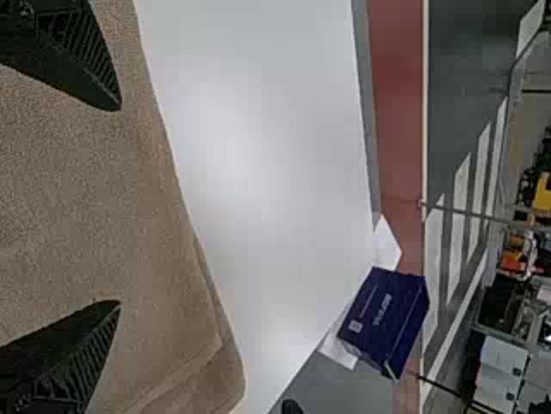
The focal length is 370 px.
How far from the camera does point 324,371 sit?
282.4 cm

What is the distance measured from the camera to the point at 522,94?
6369 millimetres

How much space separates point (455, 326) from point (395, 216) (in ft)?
13.481

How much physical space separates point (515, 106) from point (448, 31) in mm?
3839

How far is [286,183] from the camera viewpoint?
0.489 m

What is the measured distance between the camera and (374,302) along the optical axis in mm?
2202

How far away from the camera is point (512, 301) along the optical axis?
26.799ft

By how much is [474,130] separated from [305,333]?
16.050 ft

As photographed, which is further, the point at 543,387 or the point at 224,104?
the point at 543,387

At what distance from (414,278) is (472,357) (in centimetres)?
696.6

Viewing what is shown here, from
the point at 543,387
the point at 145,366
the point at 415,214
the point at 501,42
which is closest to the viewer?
the point at 145,366

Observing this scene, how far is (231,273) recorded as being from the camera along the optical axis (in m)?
0.446

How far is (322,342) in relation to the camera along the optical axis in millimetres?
2147

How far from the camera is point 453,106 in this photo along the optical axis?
3.862 m

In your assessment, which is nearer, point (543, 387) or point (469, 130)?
point (469, 130)

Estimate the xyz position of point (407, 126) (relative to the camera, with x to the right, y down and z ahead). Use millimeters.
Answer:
(1079, -657, 3070)

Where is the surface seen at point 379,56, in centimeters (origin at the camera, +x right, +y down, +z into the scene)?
(69.3, -100.5, 248.5)
